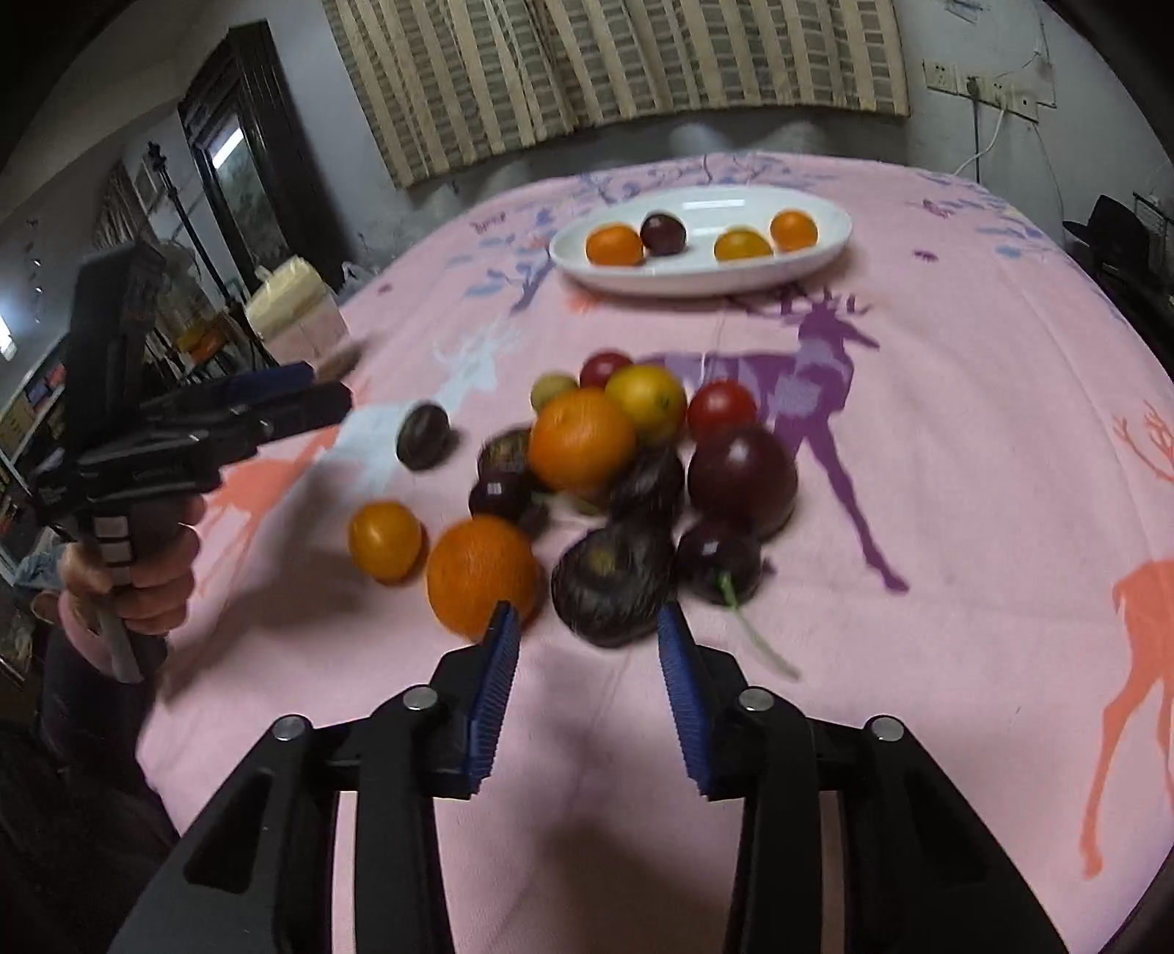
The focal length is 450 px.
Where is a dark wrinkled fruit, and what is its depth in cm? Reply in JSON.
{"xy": [609, 584], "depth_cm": 14.3}
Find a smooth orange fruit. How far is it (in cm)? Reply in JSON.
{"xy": [580, 439], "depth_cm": 16.5}
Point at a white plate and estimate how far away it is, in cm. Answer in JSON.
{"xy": [706, 210], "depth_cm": 38.2}
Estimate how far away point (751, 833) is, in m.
0.048
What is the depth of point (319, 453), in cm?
29.4
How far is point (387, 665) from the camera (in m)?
0.165
